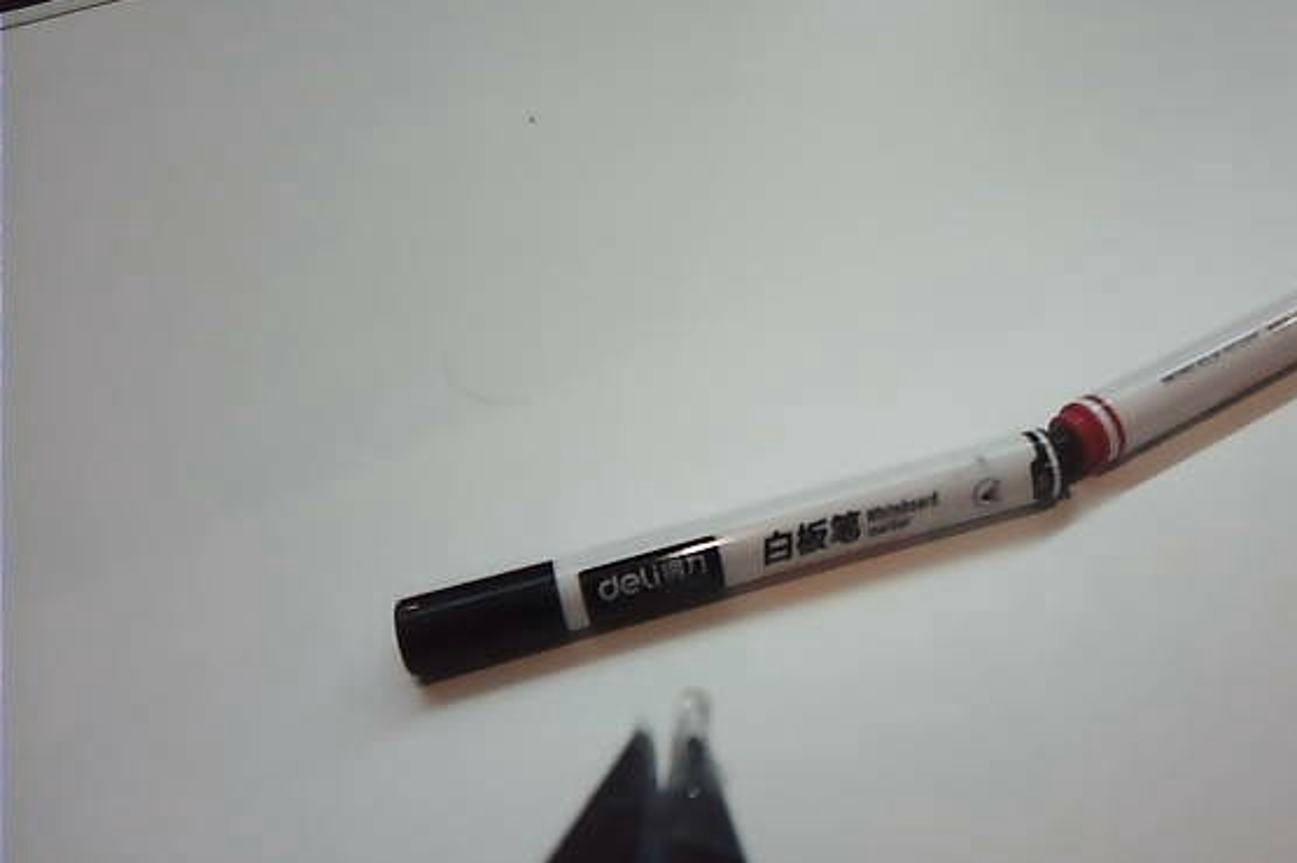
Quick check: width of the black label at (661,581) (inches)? 0.5 inches
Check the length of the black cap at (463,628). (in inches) 1.2 inches
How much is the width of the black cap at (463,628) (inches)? 0.6 inches
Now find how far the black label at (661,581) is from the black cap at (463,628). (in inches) 1.5 inches
